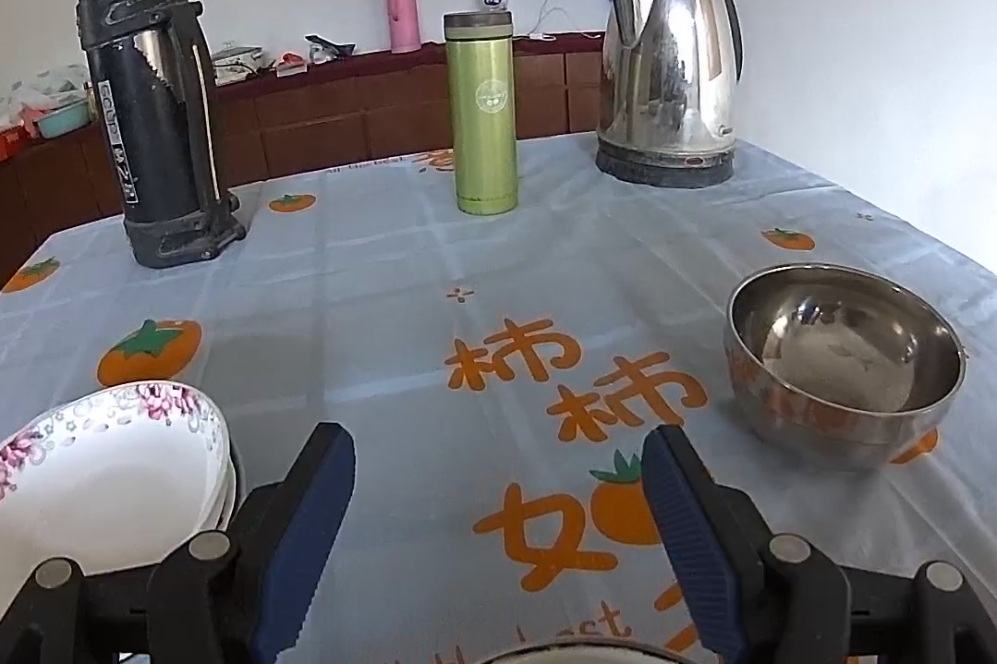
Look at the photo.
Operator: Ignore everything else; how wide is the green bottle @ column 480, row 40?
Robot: About 5.6 cm across.
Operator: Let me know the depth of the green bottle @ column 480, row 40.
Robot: The depth is 45.5 cm.
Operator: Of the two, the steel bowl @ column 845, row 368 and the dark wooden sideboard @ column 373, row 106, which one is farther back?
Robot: Looks like the dark wooden sideboard.
